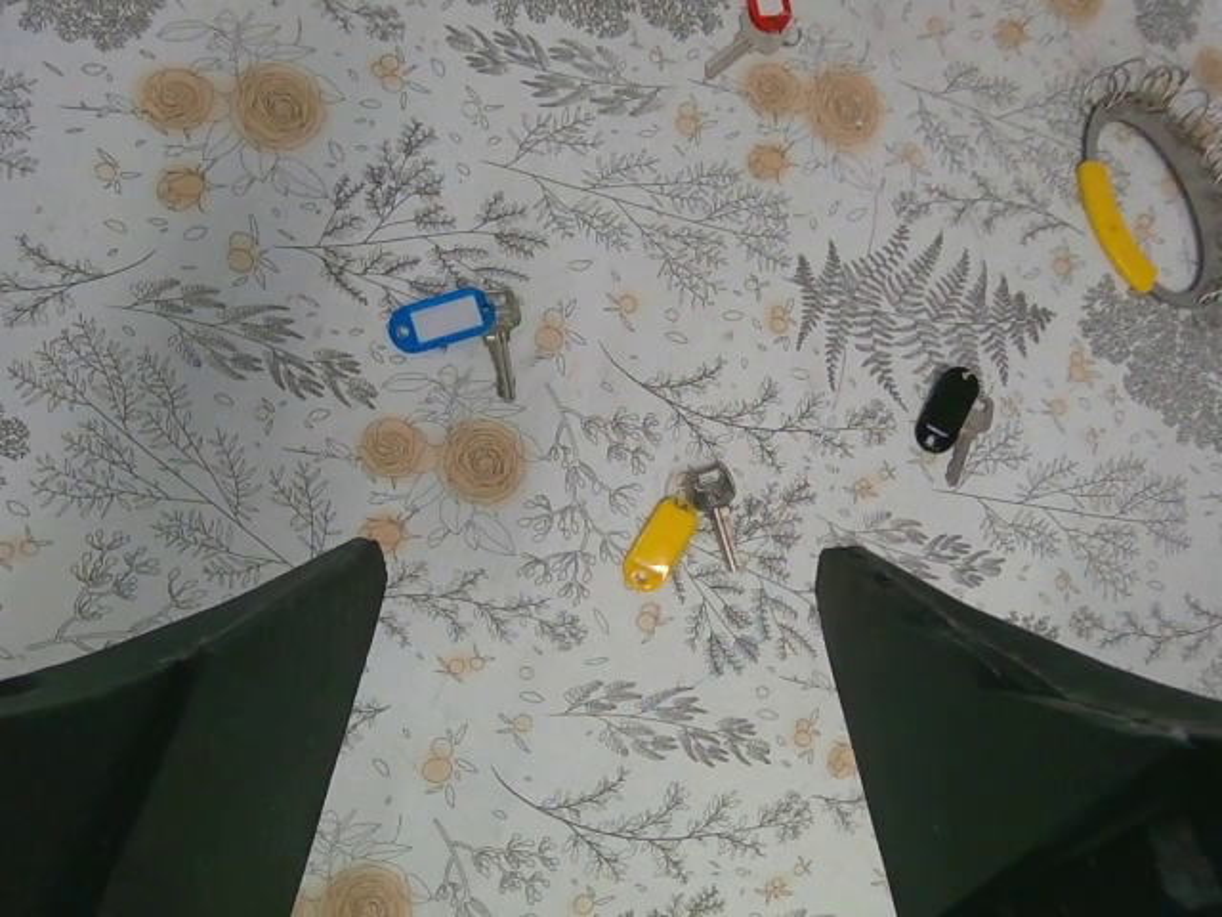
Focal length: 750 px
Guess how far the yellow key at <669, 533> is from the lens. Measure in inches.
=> 13.9 in
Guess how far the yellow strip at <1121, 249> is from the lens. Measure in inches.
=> 16.4 in
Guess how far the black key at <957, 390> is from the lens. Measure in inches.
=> 15.2 in
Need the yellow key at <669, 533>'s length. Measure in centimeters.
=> 4.9 cm
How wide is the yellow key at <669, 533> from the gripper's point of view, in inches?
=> 0.9 in
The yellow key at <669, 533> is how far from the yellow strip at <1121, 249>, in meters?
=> 0.311 m
